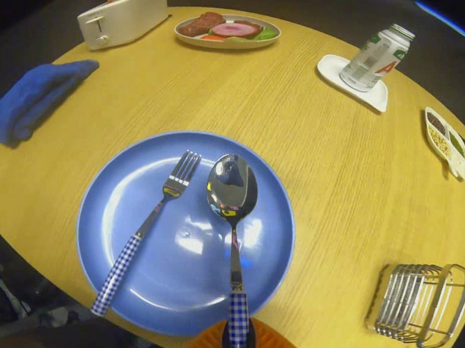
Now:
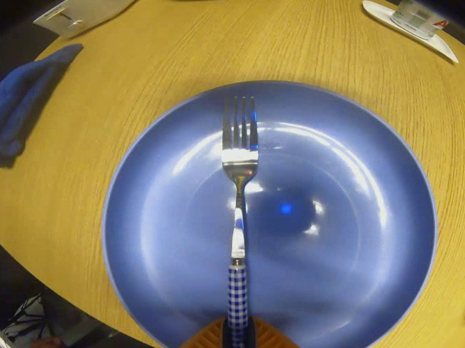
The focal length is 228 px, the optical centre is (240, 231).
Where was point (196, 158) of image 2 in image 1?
[148, 170]
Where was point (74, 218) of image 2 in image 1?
[56, 196]
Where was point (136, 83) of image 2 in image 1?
[127, 114]
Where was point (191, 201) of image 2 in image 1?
[138, 195]
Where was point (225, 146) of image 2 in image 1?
[166, 165]
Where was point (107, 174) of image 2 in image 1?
[90, 171]
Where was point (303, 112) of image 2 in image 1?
[217, 151]
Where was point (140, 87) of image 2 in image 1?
[129, 117]
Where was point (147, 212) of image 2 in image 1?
[110, 197]
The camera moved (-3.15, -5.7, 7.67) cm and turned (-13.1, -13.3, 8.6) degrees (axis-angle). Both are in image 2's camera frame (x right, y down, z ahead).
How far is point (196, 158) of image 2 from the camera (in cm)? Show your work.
In image 1: (148, 170)
Lens distortion: too large to triangulate
Depth ≈ 13.4 cm
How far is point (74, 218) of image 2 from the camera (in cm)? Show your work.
In image 1: (56, 196)
Lens distortion: too large to triangulate
Depth ≈ 16.9 cm
